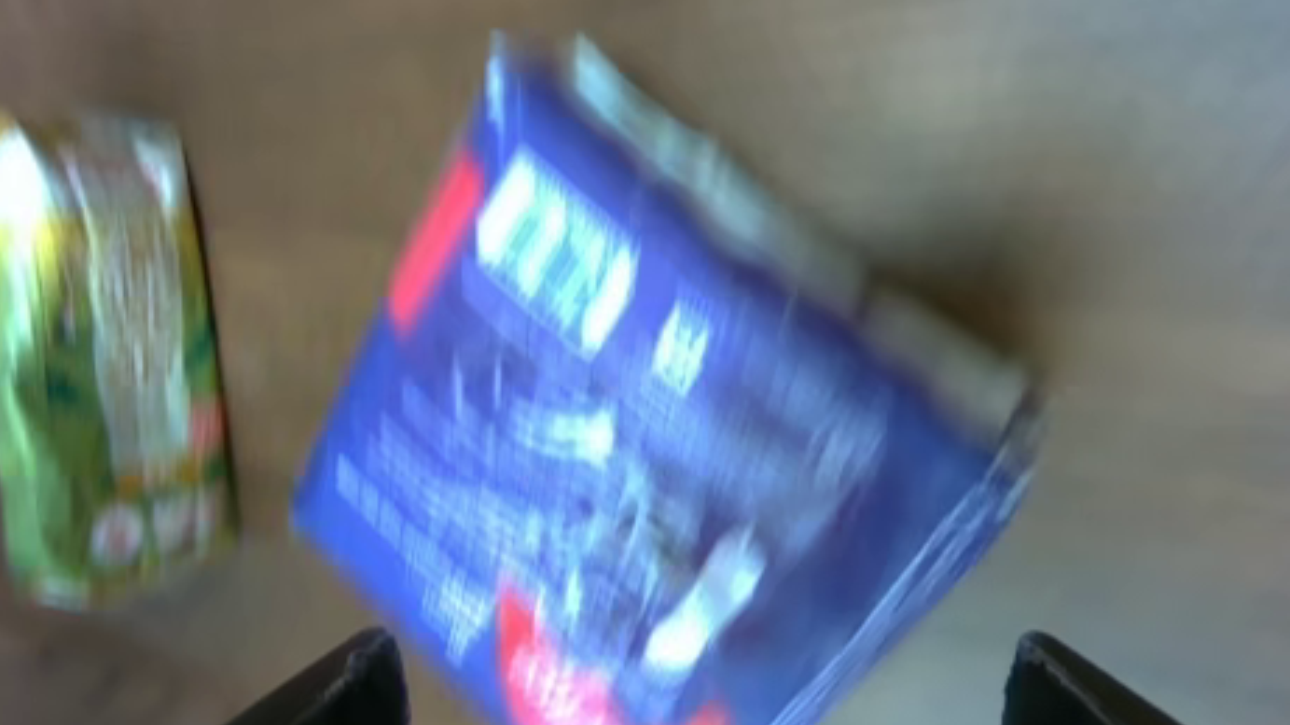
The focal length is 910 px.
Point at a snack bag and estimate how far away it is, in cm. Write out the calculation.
Pixel: (65, 197)
Endpoints: (50, 123), (140, 584)
Apparent span = √((140 - 50)² + (584 - 123)²) = 470 px
Actual span ≈ 13.3 cm
Depth = focal length · actual span / apparent span = 910 · 13.3 / 470 = 25.8 cm
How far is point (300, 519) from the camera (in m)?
0.207
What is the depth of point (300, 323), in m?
0.274
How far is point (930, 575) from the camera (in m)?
0.164
